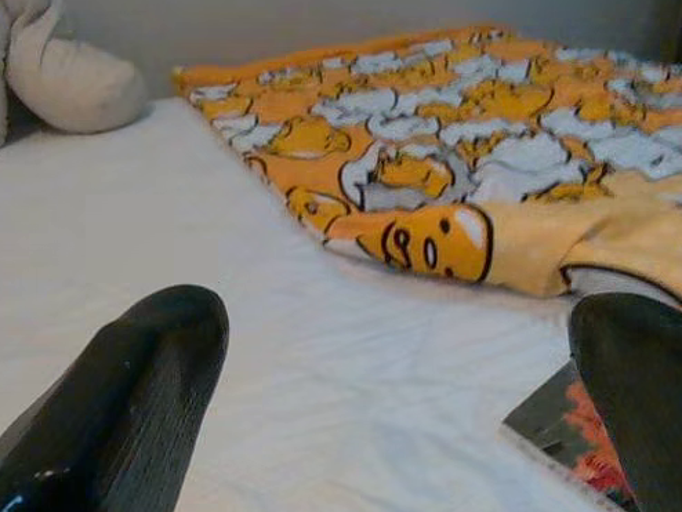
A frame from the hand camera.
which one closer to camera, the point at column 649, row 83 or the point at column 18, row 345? the point at column 18, row 345
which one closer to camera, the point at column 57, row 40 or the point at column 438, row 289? the point at column 438, row 289
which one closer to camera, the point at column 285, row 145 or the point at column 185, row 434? the point at column 185, row 434
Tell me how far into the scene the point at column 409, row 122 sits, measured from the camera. ~0.842 metres
